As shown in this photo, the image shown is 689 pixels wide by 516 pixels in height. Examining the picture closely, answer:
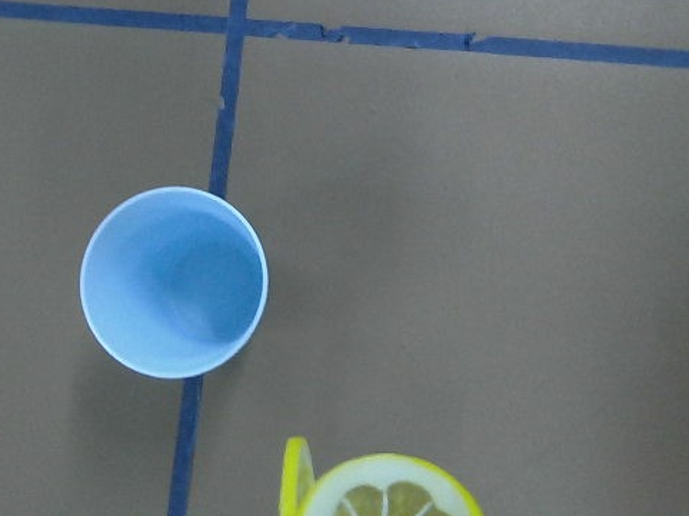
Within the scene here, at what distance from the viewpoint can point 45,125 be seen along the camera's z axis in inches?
14.12

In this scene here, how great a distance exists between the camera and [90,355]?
1.141 ft

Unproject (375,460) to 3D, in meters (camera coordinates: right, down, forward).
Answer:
(0.007, 0.048, 0.158)

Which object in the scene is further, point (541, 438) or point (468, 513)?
point (541, 438)

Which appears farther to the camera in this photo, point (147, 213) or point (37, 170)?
point (37, 170)

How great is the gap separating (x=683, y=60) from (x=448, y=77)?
12.5 centimetres

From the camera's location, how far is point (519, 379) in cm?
34.2

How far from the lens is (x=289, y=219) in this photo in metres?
0.351

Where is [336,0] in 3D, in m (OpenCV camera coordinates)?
(-0.004, -0.142, 0.360)

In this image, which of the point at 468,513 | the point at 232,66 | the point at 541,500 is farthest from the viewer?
the point at 232,66

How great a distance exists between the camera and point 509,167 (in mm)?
351

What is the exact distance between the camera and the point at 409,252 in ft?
1.143

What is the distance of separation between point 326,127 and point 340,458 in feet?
0.568

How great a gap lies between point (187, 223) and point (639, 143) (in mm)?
237

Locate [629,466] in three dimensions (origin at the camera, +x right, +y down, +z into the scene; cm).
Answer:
(14.2, 10.4, 33.7)

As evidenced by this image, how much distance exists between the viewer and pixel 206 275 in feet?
1.135

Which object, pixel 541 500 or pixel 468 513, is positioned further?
pixel 541 500

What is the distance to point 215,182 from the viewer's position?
35.4cm

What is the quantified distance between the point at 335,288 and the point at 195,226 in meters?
0.080

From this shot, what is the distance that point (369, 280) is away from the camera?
348 millimetres

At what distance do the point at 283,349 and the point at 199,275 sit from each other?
5.9 centimetres

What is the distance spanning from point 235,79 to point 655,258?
241 millimetres

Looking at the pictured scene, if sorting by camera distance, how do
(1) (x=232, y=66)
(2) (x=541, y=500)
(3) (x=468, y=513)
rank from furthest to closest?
1. (1) (x=232, y=66)
2. (2) (x=541, y=500)
3. (3) (x=468, y=513)
